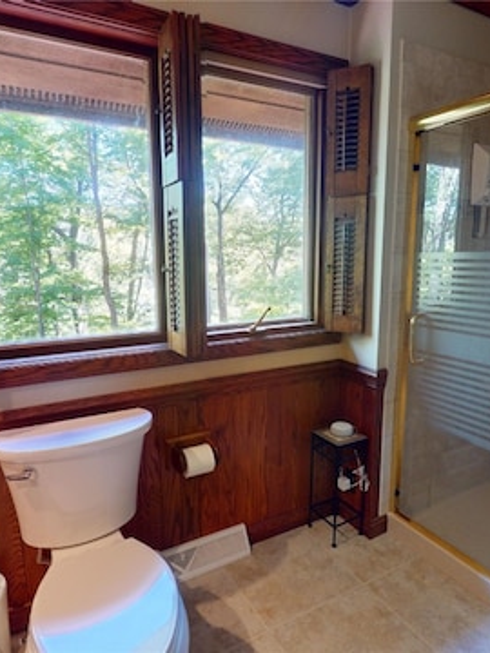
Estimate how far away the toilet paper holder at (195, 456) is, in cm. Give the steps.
Opposite edges: (171, 461), (218, 450)
Real size ≈ 18.8 cm
Apparent size = √((218 - 171)² + (461 - 450)²) = 48 px
Focal length ≈ 450 px
Distance from the camera = focal length · real size / apparent size = 450 · 18.8 / 48 = 176.2 cm
